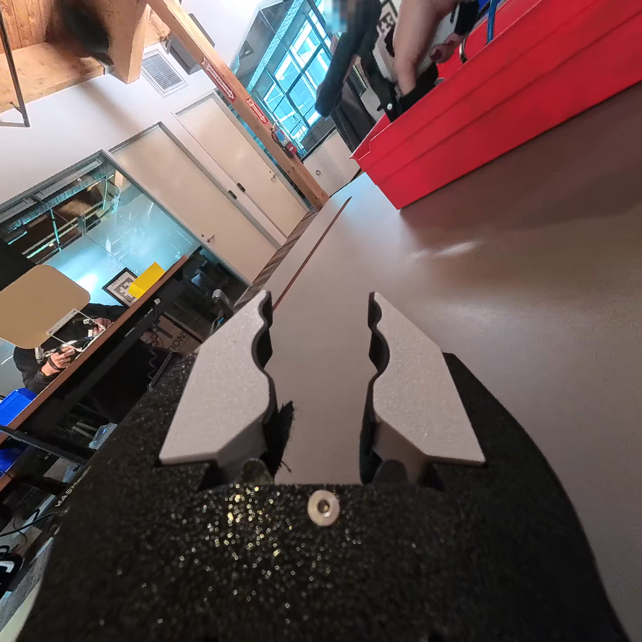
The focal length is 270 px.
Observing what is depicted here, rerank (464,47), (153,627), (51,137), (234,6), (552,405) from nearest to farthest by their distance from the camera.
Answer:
(153,627) → (552,405) → (464,47) → (51,137) → (234,6)

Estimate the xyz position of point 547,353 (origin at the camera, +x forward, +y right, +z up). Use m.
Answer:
(0.139, 0.117, -0.017)

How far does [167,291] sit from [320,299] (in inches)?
58.12

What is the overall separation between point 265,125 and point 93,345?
3198 mm

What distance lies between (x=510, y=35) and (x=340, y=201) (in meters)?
0.529

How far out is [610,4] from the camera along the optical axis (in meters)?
0.201

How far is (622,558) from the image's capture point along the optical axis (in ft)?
0.280

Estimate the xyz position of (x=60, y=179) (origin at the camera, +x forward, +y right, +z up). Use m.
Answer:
(3.036, -2.934, 1.592)

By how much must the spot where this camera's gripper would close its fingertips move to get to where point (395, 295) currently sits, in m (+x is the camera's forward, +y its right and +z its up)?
(0.115, 0.073, 0.010)

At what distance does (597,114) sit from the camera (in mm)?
239

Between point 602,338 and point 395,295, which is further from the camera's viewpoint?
point 395,295

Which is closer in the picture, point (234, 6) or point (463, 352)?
point (463, 352)

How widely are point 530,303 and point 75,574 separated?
0.213 meters

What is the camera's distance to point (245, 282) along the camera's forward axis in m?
4.261

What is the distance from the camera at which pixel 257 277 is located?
4.431m

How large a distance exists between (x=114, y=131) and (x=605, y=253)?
15.975 feet

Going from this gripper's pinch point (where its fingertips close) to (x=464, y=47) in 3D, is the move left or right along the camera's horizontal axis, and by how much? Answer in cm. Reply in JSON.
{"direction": "right", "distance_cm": 19.9}

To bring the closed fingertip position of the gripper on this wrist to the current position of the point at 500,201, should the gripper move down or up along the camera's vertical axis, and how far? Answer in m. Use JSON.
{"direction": "up", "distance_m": 0.097}

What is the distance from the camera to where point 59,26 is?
299.0 cm

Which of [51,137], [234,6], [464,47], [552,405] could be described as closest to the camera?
[552,405]

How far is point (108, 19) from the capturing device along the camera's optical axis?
9.897 feet

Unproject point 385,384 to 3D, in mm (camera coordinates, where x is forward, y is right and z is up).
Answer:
(80, 19, -19)

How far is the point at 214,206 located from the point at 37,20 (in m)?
2.316

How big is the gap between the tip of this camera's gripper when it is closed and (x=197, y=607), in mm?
128

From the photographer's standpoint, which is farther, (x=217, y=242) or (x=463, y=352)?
(x=217, y=242)

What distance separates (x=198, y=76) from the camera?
4220mm

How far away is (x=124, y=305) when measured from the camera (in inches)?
86.74
